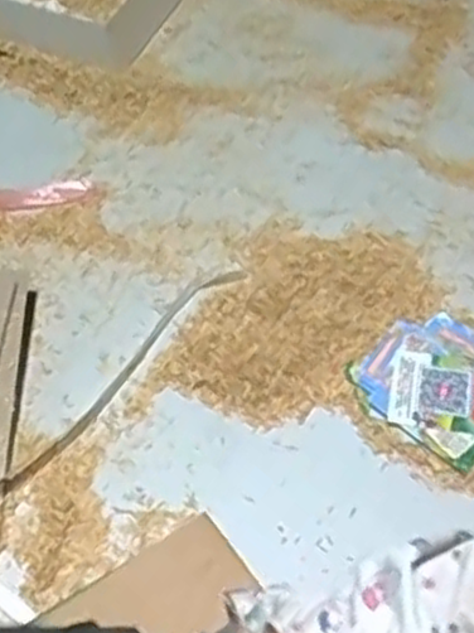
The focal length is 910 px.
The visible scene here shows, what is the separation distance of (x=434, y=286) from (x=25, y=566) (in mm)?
371

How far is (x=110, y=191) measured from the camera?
31.92 inches

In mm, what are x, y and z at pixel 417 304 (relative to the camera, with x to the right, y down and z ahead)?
(142, -9, 713)

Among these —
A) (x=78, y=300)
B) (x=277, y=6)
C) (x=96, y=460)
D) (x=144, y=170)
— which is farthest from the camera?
(x=277, y=6)

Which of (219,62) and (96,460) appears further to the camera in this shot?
(219,62)

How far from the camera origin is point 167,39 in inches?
36.51

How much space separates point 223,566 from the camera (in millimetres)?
434

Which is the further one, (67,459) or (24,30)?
(24,30)

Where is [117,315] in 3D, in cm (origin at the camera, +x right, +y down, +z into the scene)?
(-9.5, -0.1, 73.3)

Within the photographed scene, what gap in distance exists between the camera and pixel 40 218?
0.794m

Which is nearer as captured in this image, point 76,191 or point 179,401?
point 179,401

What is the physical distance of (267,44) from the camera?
91.4 cm

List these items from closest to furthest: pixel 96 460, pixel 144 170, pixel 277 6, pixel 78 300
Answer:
pixel 96 460 → pixel 78 300 → pixel 144 170 → pixel 277 6

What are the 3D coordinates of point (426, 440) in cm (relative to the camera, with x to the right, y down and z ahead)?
(13.4, 8.7, 64.3)

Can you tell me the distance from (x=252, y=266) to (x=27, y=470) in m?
0.242

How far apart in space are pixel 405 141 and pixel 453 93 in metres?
0.074

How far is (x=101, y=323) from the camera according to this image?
0.731 m

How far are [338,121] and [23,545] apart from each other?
0.465 metres

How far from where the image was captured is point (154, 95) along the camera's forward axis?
0.875m

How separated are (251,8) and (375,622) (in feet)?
2.431

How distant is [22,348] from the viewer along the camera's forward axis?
70.6 cm

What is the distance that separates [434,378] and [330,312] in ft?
0.307

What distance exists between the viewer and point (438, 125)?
0.833m
